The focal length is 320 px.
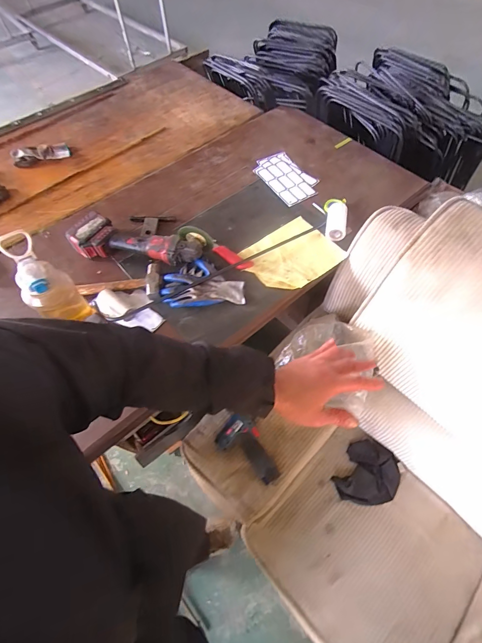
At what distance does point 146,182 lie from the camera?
107.8 cm

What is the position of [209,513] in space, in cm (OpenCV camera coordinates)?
(-12.7, 77.9, 129.0)

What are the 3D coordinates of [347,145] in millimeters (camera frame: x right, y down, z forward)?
(393, -650, 1177)

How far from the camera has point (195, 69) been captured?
4.969 feet

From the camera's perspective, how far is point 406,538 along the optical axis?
0.888 meters

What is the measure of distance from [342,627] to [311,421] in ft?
2.506

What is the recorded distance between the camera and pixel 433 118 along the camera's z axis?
1163mm

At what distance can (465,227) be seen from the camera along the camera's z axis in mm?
725

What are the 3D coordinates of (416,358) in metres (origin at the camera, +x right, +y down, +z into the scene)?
(0.456, 0.097, 0.826)

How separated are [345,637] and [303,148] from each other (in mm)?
1476

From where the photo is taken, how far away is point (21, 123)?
4.452ft

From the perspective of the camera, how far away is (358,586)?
0.854 meters

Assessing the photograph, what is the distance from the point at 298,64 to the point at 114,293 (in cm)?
127.1

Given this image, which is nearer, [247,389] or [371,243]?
[247,389]

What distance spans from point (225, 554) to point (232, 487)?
1.836 feet

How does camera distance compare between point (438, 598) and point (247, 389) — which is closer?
point (247, 389)

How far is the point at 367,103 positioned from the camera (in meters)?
1.106

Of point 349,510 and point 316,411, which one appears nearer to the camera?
point 316,411

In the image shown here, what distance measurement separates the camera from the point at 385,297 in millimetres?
796

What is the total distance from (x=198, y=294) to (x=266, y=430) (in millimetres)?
416

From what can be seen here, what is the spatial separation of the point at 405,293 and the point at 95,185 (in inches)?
41.21
